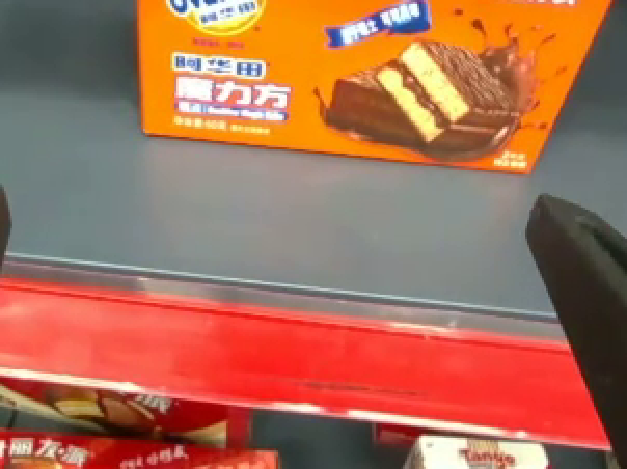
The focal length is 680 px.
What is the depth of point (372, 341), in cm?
25.1
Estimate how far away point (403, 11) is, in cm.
26.6
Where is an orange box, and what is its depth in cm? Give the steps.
Location: (368, 23)
Edges: (137, 6), (588, 44)
Size in pixels = √((588 - 137)² + (44 - 6)²) = 453 px
True size ≈ 17.9 cm
Depth = focal length × true size / size in pixels = 680 × 17.9 / 453 = 26.9 cm
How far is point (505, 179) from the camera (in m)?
0.307
